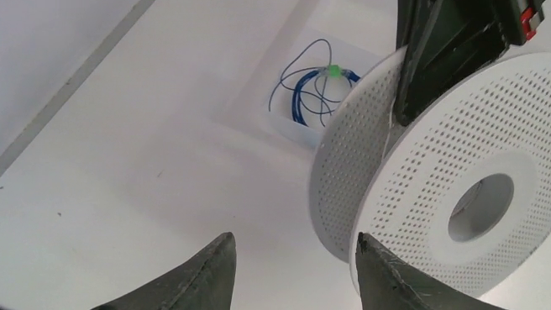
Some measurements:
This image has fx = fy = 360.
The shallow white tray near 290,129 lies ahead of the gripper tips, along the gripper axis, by thirty-one centimetres.
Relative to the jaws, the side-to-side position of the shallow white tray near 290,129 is one centimetre left.
